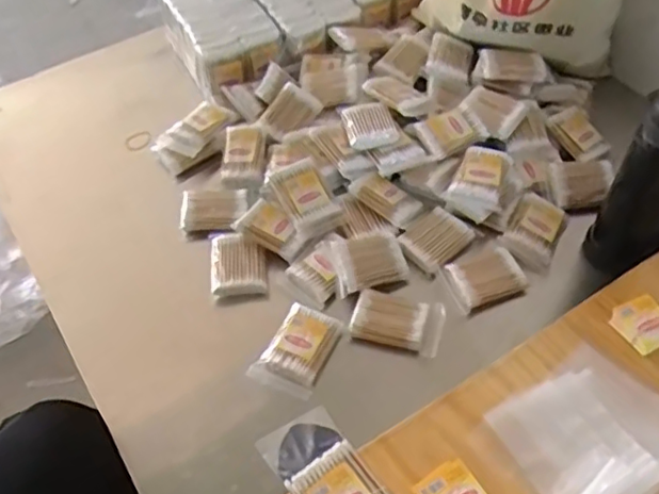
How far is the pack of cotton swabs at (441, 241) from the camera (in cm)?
73.5
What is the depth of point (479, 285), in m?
0.696
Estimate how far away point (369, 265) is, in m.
0.697
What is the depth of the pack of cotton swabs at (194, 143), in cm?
84.8
